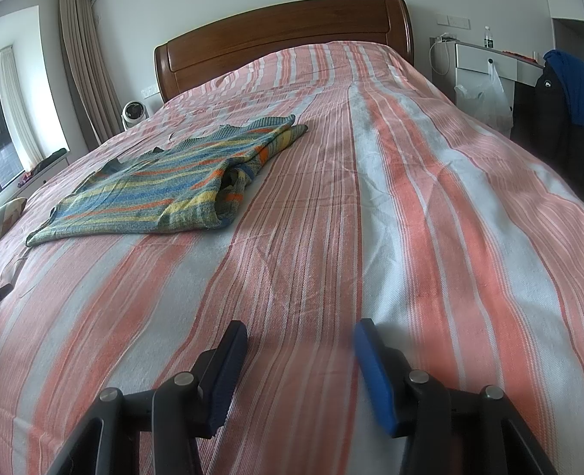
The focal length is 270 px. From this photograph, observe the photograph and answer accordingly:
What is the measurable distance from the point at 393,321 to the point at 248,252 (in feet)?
0.282

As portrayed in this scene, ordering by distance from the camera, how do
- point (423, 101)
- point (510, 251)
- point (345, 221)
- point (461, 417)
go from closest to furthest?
point (461, 417), point (510, 251), point (345, 221), point (423, 101)

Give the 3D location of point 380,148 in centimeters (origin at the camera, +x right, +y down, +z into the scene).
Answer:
(8.4, -8.6, 23.4)

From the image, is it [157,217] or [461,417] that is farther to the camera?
[157,217]

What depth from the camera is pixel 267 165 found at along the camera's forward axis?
25.0cm

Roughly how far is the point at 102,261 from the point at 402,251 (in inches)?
8.08

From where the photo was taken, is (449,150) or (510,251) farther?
(449,150)

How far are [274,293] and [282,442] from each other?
2.61 inches

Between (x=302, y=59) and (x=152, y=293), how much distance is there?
57.89 inches

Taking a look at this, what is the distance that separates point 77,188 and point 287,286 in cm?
51.9

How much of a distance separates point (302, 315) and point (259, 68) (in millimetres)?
1596

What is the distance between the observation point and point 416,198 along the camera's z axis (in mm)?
161

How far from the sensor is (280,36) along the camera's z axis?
53.17 inches

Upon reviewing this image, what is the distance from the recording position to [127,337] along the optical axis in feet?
0.353

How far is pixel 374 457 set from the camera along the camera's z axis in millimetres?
57

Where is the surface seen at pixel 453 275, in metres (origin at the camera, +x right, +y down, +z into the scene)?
(0.075, 0.017, 0.106)

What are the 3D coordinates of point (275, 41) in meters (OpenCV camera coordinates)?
(-0.114, -1.269, 1.370)

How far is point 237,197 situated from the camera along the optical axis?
7.89 inches

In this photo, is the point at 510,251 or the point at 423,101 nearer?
the point at 510,251

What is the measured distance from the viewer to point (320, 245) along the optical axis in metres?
0.142

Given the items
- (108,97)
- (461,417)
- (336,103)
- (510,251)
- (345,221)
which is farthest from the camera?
(108,97)

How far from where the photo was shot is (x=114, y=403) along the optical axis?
50 millimetres

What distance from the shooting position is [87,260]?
0.172 m
